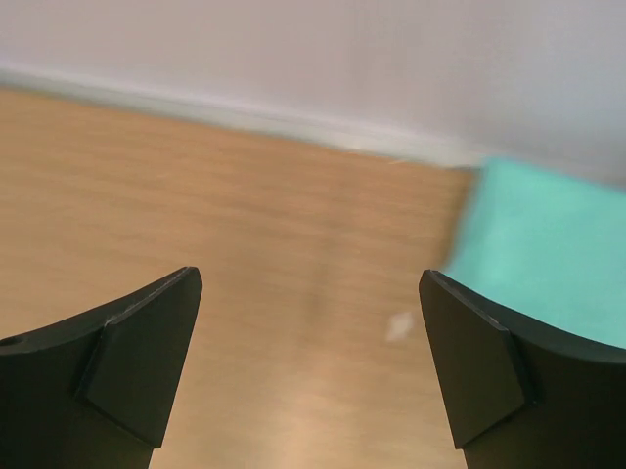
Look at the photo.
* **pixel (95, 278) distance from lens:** 0.42 meters
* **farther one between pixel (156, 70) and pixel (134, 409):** pixel (156, 70)
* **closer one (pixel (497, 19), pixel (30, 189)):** pixel (497, 19)
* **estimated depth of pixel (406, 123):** 0.42 meters
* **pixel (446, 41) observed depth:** 0.34 meters
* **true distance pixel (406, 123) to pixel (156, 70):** 0.29 meters
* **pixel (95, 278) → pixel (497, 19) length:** 0.46 meters
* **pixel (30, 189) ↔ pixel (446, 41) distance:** 0.49 meters
